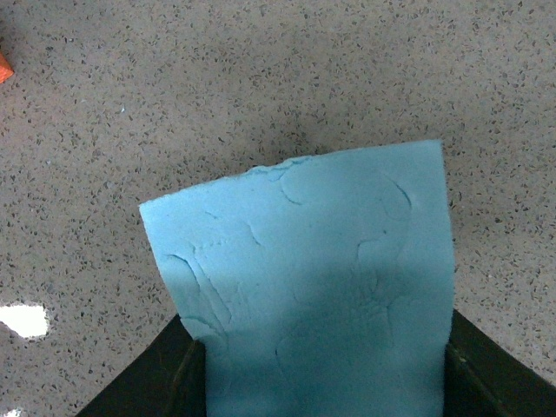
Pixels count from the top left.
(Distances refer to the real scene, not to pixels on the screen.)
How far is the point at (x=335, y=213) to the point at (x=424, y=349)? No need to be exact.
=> roughly 0.03 m
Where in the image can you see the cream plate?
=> no cream plate in view
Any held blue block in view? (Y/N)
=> Y
